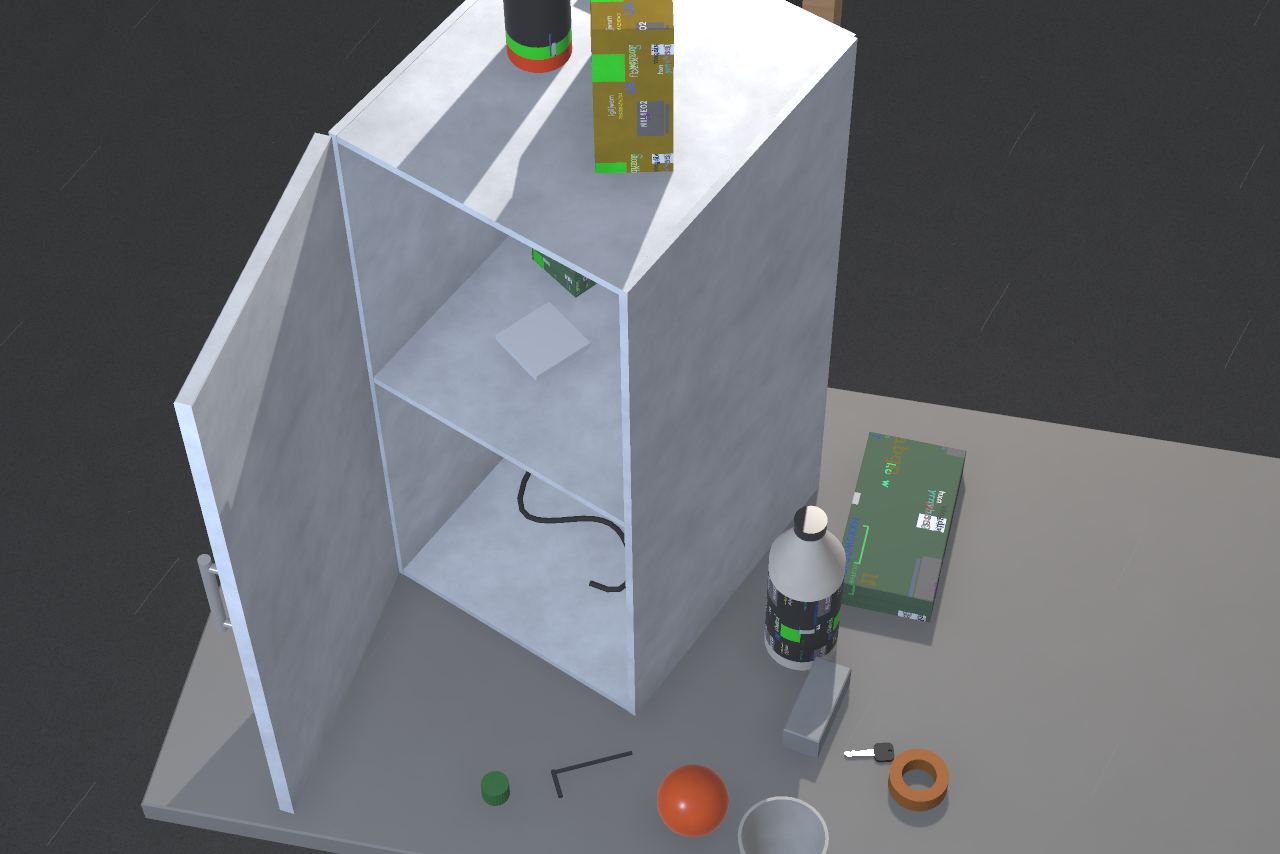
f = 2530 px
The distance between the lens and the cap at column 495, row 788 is 7.6 feet.
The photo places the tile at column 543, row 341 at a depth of 7.3 feet.
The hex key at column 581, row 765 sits 7.7 feet from the camera.
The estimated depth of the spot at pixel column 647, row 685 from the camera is 7.7 feet.
